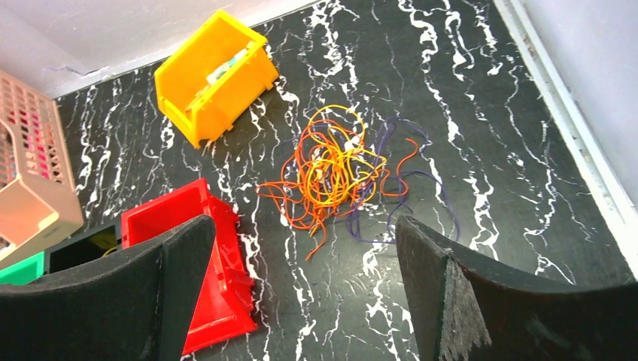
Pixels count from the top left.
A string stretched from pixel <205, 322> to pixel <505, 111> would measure 0.455 metres.
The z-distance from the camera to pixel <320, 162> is 0.439 metres.
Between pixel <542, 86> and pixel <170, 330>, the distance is 0.464 metres.
